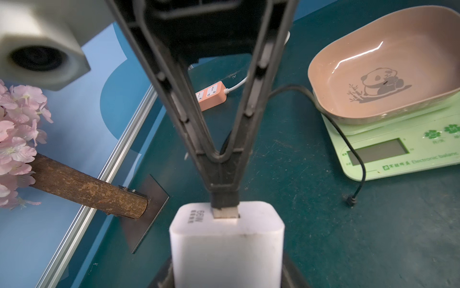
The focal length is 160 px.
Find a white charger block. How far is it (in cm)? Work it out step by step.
Position in the image: (227, 253)
Edge pixels: (171, 244), (283, 244)
Size in the image = 283 - 171 = 112 px
Real size ≈ 4.5 cm
Distance = focal length · real size / size in the image = 160 · 4.5 / 112 = 6.4 cm
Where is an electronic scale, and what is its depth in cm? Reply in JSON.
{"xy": [412, 142], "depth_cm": 18.1}
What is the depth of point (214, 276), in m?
0.066
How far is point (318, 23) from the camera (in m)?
0.380
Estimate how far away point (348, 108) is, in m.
0.217
